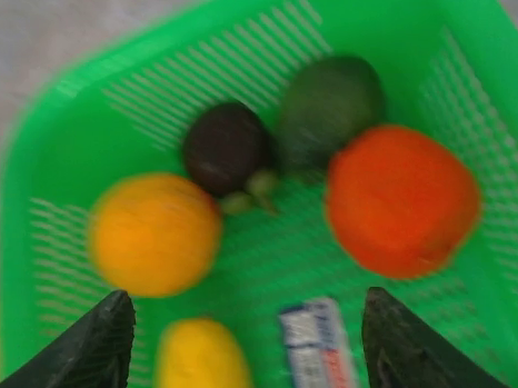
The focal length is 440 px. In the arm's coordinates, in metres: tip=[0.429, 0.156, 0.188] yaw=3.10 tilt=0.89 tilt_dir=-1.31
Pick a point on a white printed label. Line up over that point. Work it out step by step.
White printed label: pixel (315, 351)
Spot straight below the gripper: (352, 321)
Offset right in the image ≈ -0.021 m
Offset up in the image ≈ -0.016 m
Image right, in the arm's axes = (cos(yaw), sin(yaw)) = (cos(3.10), sin(3.10)) = (-0.999, 0.042)
Image up, in the arm's axes = (-sin(yaw), cos(yaw)) = (-0.042, -0.999)
Move = offset right × image right + offset up × image up = -0.021 × (-0.999, 0.042) + (-0.016) × (-0.042, -0.999) = (0.022, 0.015) m
Target = tip + move = (0.429, 0.156) + (0.022, 0.015) = (0.451, 0.171) m
Length of the move = √(0.022² + 0.015²) = 0.027 m
Lined up to begin with (within 0.02 m)? 0.027 ≥ 0.02, so no
